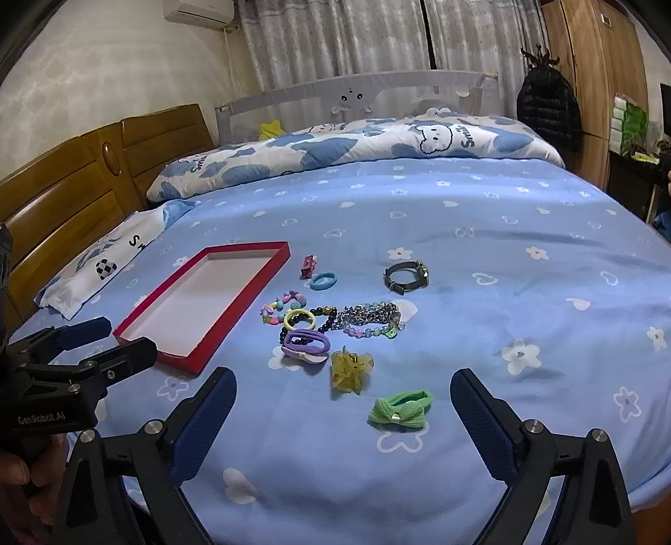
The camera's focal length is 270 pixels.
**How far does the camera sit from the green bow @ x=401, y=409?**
189 millimetres

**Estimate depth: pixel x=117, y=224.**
925 millimetres

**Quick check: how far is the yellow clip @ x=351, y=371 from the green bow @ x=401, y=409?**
59 millimetres

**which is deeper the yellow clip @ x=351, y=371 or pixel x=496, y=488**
The yellow clip @ x=351, y=371

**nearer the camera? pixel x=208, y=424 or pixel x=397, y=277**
Pixel x=208, y=424

